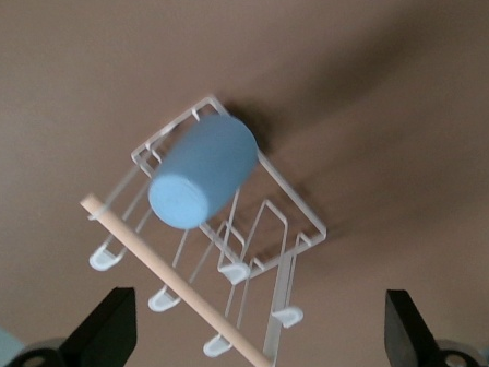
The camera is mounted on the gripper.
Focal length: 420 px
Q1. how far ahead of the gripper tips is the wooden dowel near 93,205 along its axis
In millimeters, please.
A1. 173 millimeters forward.

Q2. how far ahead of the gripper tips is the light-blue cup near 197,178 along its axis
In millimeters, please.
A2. 181 millimeters forward.

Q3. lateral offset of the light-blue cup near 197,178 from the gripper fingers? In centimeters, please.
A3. Looks like 6.5 centimeters left.

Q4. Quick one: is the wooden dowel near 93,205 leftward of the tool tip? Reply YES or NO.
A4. YES

